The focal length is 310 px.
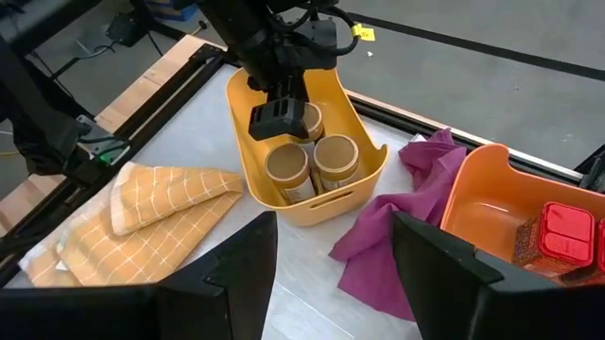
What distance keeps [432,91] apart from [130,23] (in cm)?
232.8

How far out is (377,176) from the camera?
0.380m

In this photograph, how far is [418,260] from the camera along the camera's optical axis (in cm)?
8.3

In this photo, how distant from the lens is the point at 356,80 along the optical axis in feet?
5.968

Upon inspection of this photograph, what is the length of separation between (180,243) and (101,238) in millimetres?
146

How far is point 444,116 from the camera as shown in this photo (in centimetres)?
157.8

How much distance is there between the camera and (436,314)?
7.5 cm

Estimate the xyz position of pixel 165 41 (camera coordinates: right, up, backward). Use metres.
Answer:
(-1.068, 0.977, -2.284)

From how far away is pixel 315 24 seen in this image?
13.22 inches

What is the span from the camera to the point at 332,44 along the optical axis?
32.9cm

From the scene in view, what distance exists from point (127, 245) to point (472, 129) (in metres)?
1.539

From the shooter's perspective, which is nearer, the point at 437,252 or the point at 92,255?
the point at 437,252

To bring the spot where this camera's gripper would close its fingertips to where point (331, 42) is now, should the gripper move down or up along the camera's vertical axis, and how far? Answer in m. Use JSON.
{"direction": "up", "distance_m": 0.158}

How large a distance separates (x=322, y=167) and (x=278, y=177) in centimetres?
6.0

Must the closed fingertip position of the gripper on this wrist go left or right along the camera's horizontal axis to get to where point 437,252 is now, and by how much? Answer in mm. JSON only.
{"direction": "right", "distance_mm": 21}

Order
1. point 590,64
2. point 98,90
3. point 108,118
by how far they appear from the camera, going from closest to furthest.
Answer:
point 108,118 < point 590,64 < point 98,90

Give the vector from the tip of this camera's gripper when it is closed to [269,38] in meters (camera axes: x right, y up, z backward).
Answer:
(-0.050, 0.156, -0.207)

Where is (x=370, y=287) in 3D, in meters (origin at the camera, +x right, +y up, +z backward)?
(0.084, -0.158, -0.411)

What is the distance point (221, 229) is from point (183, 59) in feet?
1.602

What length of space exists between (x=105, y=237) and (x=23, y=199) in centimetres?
26.0

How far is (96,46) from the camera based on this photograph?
2350 millimetres

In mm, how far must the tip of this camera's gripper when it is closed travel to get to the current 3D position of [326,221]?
372

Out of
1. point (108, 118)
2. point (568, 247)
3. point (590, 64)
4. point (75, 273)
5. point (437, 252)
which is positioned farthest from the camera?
point (590, 64)

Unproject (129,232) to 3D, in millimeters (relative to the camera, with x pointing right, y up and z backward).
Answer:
(-298, -104, -506)

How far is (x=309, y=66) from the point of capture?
1.150ft

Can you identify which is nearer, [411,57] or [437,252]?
[437,252]

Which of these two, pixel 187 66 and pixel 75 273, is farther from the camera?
pixel 187 66
